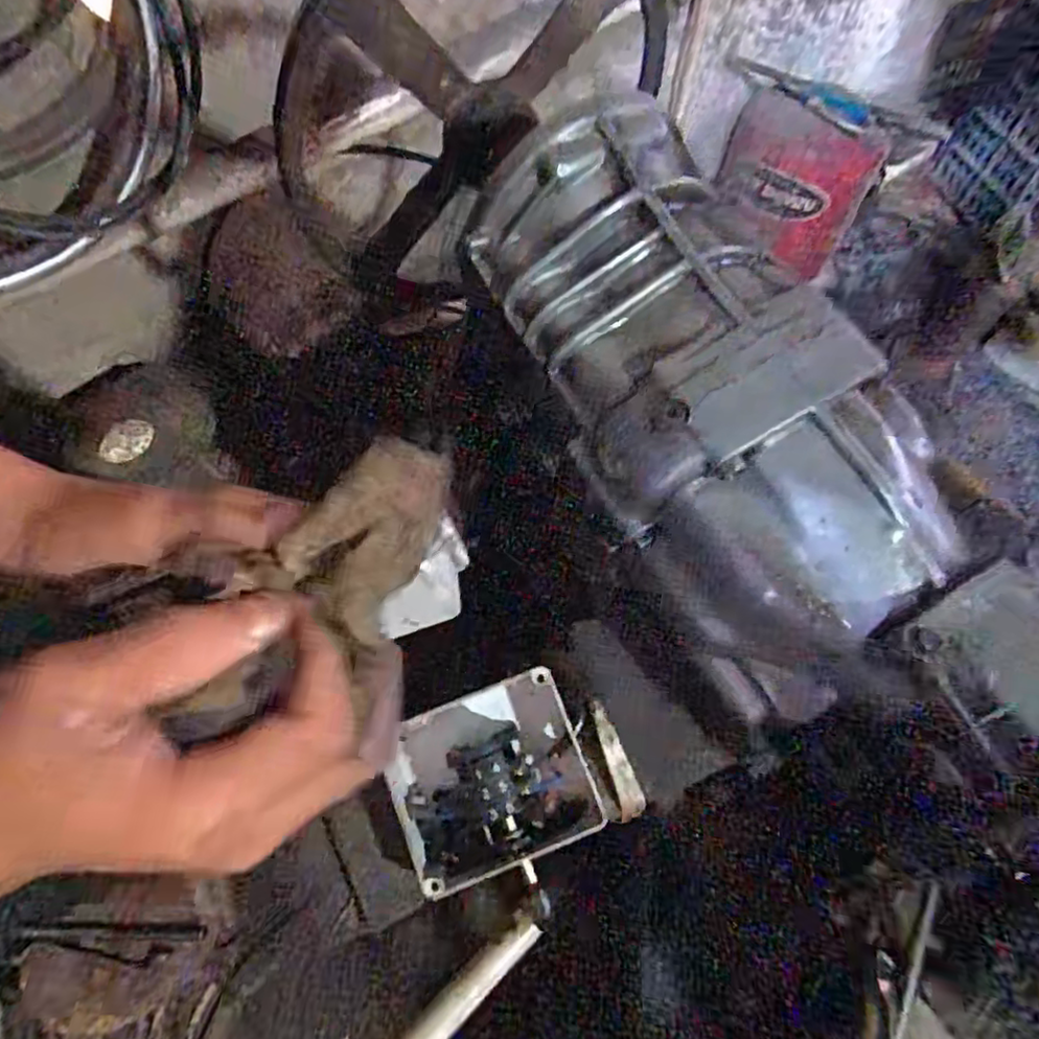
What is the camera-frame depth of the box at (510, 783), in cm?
46.6
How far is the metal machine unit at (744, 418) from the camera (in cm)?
43.3
